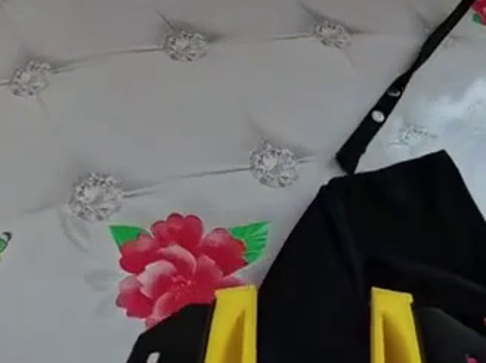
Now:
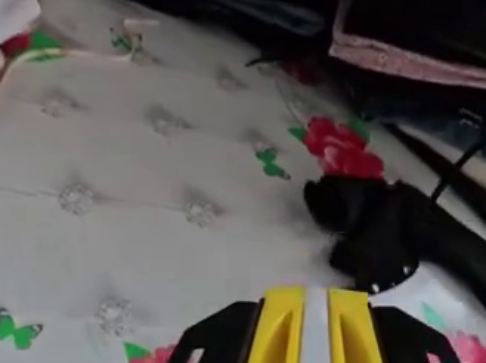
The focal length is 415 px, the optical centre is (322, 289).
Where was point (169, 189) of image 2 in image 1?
[142, 30]
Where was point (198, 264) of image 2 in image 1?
[193, 105]
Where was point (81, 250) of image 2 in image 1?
[43, 130]
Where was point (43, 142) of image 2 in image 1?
out of view
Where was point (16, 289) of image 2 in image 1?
out of view
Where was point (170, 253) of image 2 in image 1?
[154, 100]
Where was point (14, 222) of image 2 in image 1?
out of view
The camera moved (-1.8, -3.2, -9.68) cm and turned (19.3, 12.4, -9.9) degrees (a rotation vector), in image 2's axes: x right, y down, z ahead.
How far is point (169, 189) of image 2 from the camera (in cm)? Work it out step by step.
Same point in image 1: (142, 30)
Lens distortion: too large to triangulate
Depth ≈ 37.7 cm
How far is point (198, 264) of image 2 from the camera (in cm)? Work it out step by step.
Same point in image 1: (193, 105)
Lens distortion: too large to triangulate
Depth ≈ 36.0 cm
